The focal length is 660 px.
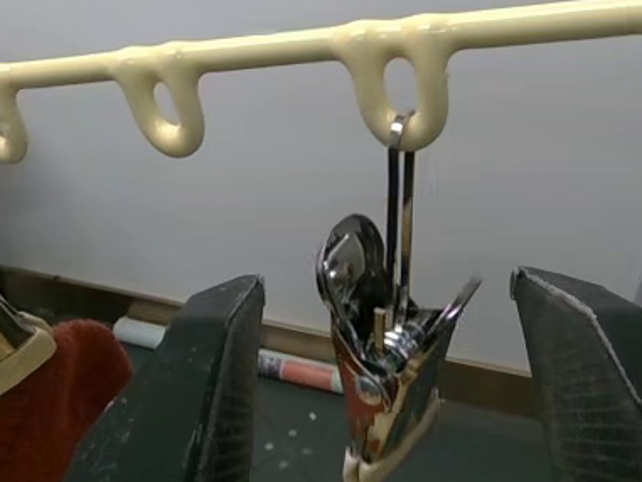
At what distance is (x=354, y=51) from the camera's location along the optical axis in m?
0.116

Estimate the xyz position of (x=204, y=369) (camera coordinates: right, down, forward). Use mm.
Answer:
(-13, 14, 74)

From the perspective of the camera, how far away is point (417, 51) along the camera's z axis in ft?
0.371

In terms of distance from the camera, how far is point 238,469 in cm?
8.0

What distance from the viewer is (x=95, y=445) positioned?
67 millimetres

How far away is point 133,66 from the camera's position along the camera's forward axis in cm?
12.6

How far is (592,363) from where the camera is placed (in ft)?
0.254

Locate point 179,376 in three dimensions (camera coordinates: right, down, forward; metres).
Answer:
(-0.016, 0.015, 0.074)

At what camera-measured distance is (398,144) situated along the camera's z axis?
13.0 centimetres

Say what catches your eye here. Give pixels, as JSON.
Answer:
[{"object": "empty silver clip", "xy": [381, 393]}]

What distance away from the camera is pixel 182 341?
0.262ft
